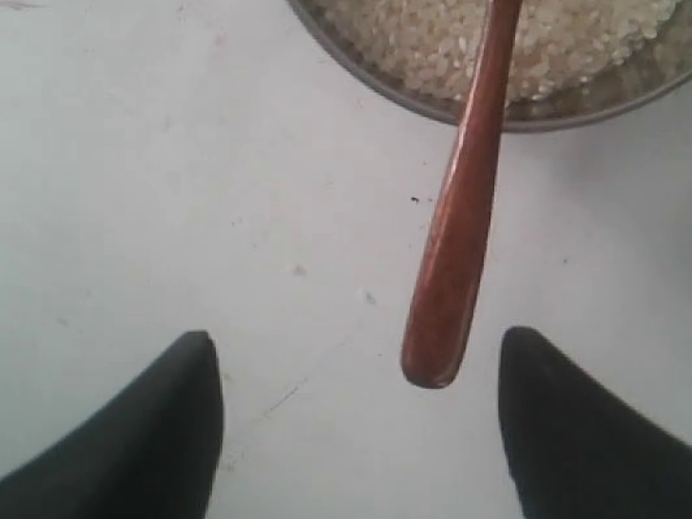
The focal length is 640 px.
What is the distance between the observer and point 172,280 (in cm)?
24.7

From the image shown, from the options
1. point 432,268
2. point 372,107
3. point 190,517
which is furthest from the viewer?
point 372,107

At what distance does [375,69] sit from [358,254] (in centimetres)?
9.0

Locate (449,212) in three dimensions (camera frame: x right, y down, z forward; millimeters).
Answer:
(24, -11, 151)

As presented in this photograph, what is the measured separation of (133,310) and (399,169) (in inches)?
4.56

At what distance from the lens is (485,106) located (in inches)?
5.89

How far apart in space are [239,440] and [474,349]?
10.0 cm

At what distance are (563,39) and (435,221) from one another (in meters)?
0.06

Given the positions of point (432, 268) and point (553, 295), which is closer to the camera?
point (432, 268)

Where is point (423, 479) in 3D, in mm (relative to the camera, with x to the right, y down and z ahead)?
(31, 88, 262)

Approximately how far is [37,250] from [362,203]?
0.410ft

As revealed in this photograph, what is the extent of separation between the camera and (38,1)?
225mm

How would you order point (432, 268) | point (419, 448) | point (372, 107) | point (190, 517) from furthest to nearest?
point (419, 448), point (372, 107), point (432, 268), point (190, 517)

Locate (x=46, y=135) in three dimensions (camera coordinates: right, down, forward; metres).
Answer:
(-0.109, -0.045, 0.236)

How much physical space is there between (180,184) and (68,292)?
6.2cm

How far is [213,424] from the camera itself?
0.11m

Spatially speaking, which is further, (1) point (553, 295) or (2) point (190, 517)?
(1) point (553, 295)

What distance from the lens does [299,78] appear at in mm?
226

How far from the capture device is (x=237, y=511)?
27.0cm

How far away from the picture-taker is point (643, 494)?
0.07m

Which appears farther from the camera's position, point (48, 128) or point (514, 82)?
point (48, 128)

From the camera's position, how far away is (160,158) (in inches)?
9.26

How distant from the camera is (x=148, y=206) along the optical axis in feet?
0.79
